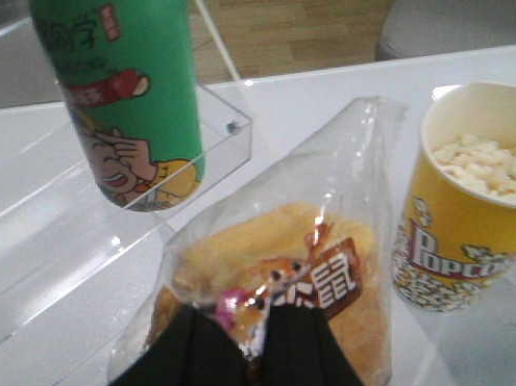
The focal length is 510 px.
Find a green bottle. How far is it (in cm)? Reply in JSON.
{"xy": [120, 54], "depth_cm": 20.5}
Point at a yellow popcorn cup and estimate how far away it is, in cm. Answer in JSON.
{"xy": [460, 236], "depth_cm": 36.0}
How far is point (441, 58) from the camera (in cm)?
67.9
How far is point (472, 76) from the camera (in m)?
0.656
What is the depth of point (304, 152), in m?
0.170
